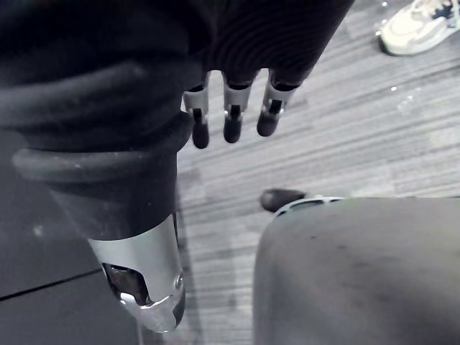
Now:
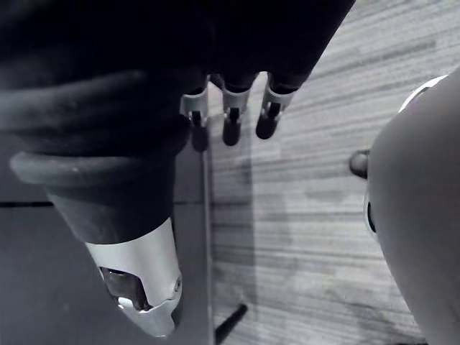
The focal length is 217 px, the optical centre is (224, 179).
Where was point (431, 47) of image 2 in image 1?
[304, 104]
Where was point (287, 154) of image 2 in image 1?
[211, 196]
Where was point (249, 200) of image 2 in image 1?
[184, 242]
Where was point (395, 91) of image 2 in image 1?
[284, 140]
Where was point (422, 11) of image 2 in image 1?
hidden
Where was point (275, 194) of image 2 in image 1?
[206, 235]
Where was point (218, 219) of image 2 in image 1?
hidden
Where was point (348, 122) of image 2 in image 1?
[254, 166]
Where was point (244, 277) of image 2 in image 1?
[187, 323]
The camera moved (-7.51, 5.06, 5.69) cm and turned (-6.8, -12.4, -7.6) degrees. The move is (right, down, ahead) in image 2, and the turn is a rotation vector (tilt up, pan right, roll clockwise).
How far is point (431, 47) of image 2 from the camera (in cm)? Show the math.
Match in image 1: (304, 104)
Lens distortion: too large to triangulate
Depth ≈ 46.4 cm
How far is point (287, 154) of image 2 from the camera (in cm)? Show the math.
Match in image 1: (211, 196)
Lens distortion: small
Without the rotation = (211, 196) rotated by (6.8, 12.4, 7.6) degrees = (258, 171)
Parallax in x = 258 - 287 = -29 px
Pixels from centre = 258 - 224 = 34 px
Depth = (focal length · move right - pixels from centre · move ahead) / parallax = (217 · (-7.51) - 34 · 5.69) / (-29) = (-1629.67 - 193.46) / (-29) = -1823.13 / (-29) = 62.9 cm
